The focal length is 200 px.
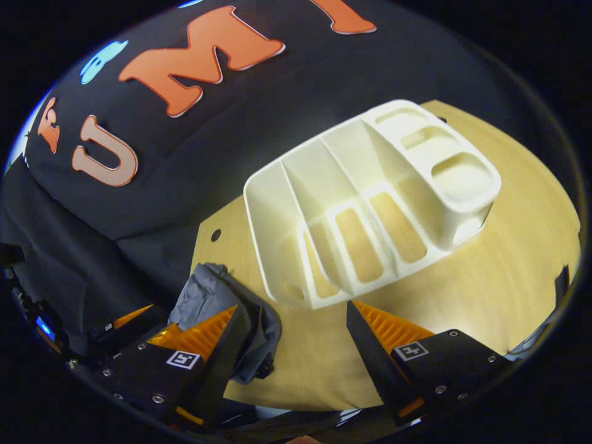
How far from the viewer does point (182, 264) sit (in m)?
0.721

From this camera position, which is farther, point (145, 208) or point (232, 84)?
point (145, 208)

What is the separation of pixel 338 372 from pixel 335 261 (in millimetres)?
217

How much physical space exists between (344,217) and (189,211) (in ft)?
1.852

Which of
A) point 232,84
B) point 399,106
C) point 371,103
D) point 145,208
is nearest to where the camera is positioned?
point 399,106

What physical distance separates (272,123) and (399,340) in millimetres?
545

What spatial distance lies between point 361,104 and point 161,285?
108.4 cm

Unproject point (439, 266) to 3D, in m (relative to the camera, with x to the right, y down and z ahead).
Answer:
(0.198, 0.067, 0.213)

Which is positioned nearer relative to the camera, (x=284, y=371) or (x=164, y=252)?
(x=284, y=371)

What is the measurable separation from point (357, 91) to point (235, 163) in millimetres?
432

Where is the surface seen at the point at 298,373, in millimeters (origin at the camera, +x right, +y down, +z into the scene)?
(8, 296, 245)

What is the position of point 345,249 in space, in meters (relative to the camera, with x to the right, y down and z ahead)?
(0.084, 0.053, 0.327)

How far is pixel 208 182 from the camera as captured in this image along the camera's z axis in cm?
58.7

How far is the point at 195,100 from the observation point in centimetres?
34.6

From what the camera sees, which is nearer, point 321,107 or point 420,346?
point 420,346

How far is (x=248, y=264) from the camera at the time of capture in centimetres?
45.6

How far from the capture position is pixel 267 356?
0.872ft

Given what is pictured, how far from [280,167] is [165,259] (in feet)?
2.237

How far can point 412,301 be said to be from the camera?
211 mm

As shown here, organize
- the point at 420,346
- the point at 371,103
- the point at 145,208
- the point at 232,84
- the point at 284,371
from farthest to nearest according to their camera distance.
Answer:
the point at 145,208
the point at 371,103
the point at 232,84
the point at 284,371
the point at 420,346

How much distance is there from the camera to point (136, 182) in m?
0.482

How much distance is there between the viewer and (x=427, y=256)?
232 mm

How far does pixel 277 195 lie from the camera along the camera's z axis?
0.338m
